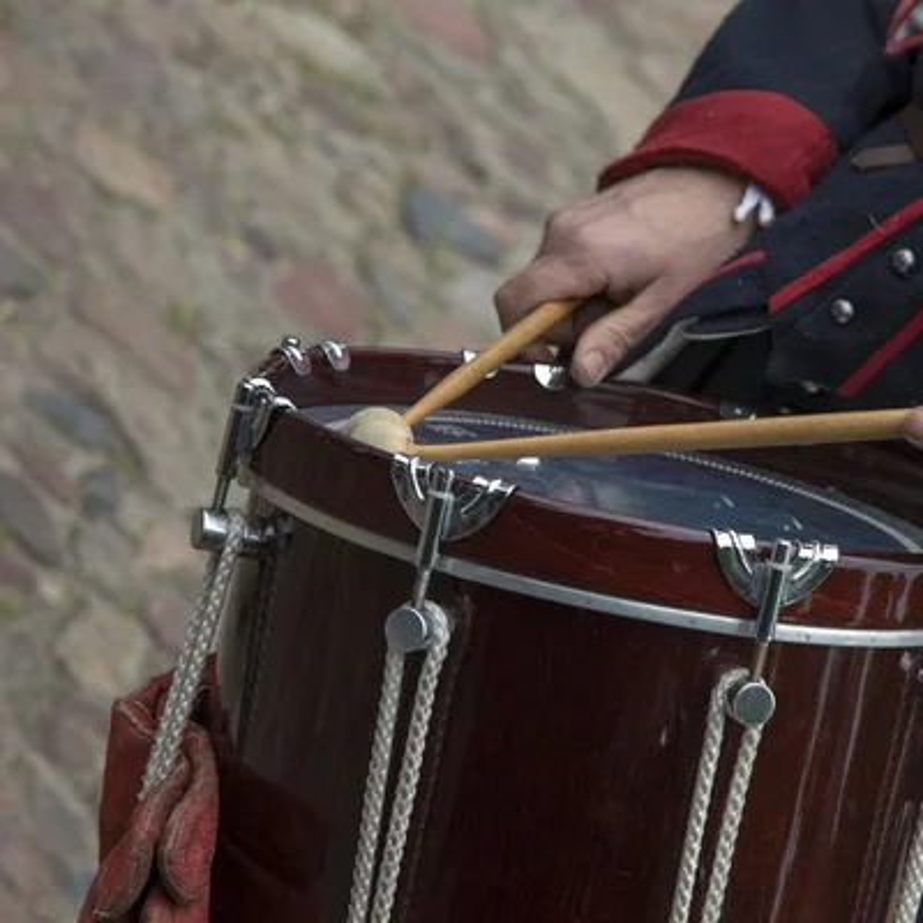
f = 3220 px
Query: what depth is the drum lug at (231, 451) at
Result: approximately 1.620 meters
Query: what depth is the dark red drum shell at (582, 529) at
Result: approximately 1.493 meters
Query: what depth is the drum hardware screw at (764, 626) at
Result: approximately 1.504 meters
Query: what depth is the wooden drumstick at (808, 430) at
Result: approximately 1.504 meters
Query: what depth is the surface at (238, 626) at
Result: approximately 1.642 meters
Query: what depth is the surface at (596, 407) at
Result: approximately 1.810 meters
